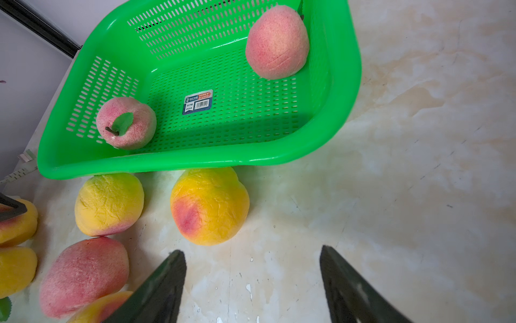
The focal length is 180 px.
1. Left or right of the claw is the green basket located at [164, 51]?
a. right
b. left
b.
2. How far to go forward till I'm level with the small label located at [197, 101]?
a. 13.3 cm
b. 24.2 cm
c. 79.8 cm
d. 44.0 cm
b.
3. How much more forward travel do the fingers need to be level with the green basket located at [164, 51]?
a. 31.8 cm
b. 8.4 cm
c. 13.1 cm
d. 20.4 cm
a.
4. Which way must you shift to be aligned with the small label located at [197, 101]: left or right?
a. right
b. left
b.
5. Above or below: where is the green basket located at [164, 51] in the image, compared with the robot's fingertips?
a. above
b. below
a.
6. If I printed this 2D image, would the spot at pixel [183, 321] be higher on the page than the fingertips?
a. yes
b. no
b.
